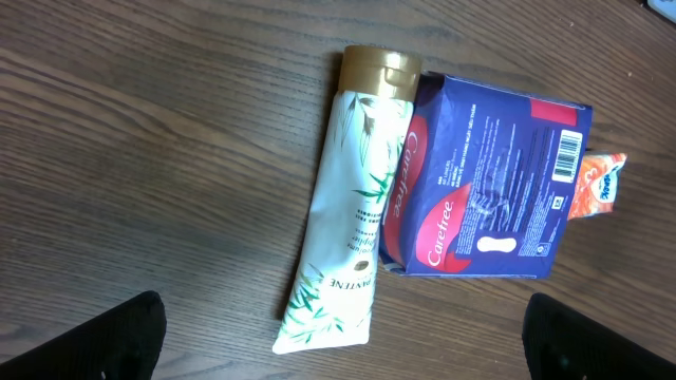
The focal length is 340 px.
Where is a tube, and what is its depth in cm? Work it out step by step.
Pixel: (327, 316)
Edges: (319, 347), (391, 50)
Size in the image = √((391 − 319)² + (347 − 50)²) = 306 px
True size ≈ 20.1 cm
Distance = focal length × true size / size in the image = 340 × 20.1 / 306 = 22.3 cm
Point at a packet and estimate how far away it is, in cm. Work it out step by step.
Pixel: (475, 220)
Edges: (463, 276), (505, 88)
Size in the image = √((505 − 463)² + (276 − 88)²) = 193 px
True size ≈ 11.8 cm
Distance = focal length × true size / size in the image = 340 × 11.8 / 193 = 20.8 cm
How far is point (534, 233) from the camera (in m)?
0.225
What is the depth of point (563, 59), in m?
0.267
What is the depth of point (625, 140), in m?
0.299
